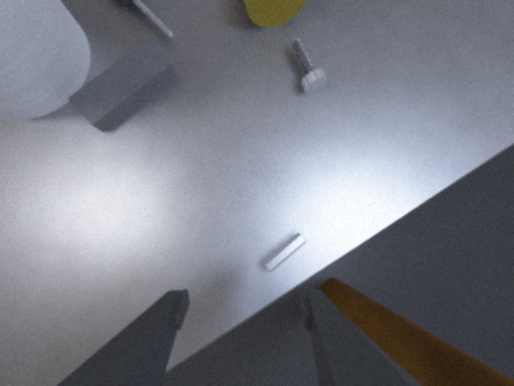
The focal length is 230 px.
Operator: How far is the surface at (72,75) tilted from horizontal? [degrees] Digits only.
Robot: 88
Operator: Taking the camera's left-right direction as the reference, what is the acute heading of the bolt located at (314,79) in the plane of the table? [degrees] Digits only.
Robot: 67
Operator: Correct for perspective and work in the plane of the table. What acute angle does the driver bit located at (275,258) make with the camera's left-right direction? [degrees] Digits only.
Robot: 39
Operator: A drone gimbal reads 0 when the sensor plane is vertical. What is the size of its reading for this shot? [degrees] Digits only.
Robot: 82
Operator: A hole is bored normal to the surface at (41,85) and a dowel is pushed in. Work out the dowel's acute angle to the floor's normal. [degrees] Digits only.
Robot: 88
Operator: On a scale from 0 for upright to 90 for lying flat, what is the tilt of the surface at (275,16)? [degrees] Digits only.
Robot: 0
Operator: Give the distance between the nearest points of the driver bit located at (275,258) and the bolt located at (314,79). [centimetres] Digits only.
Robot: 11.3
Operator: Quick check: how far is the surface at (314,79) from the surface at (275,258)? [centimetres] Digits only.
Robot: 13.8
